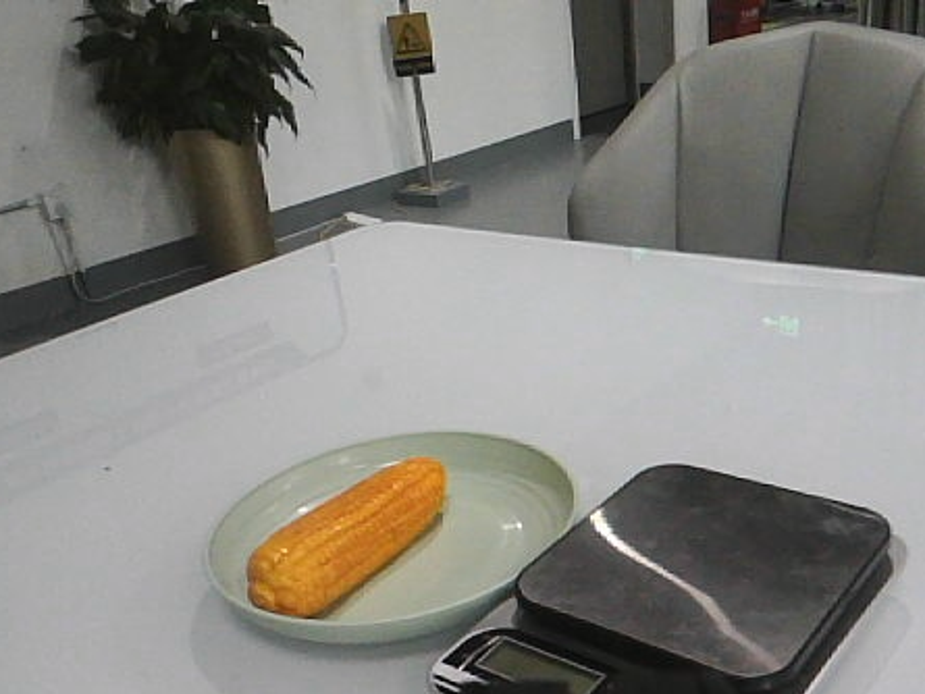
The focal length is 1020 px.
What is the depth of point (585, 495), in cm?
60.6
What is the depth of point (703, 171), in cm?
125.7
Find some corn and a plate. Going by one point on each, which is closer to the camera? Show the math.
Corn: pixel (331, 549), depth ~ 50.5 cm
Plate: pixel (512, 493), depth ~ 59.6 cm
Compare the depths: 50.5 < 59.6
Closer: corn
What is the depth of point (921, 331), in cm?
78.1
